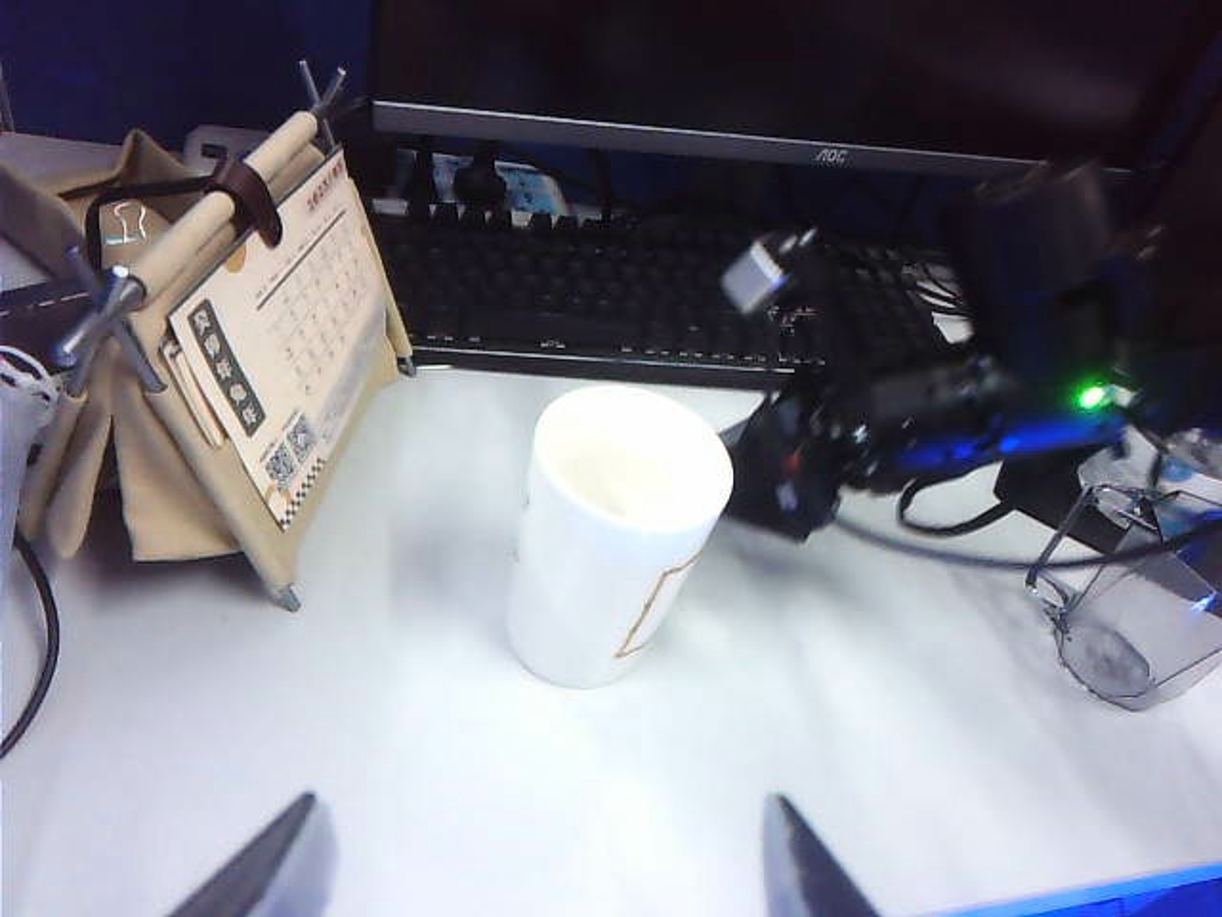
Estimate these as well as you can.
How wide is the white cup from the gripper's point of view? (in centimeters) 7.3 centimetres
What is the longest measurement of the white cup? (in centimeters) 13.8 centimetres
